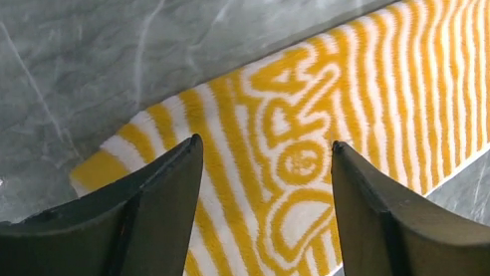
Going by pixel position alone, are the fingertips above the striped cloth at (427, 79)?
No.
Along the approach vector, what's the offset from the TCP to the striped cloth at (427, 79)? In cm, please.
12.0 cm.
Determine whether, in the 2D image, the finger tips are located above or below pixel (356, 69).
Below.
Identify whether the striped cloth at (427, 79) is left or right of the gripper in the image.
Right.
